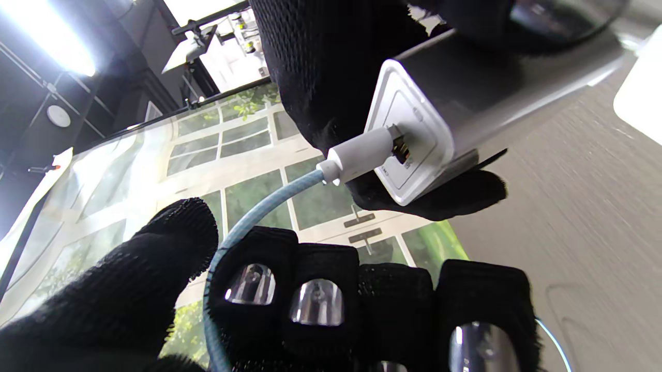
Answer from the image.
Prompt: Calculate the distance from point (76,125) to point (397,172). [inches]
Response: 120.0 inches

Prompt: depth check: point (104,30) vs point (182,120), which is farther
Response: Point (104,30)

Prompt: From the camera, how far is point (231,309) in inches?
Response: 2.7 inches

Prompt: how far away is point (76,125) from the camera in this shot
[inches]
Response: 90.0 inches

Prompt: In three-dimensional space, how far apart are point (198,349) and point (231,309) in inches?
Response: 24.1 inches

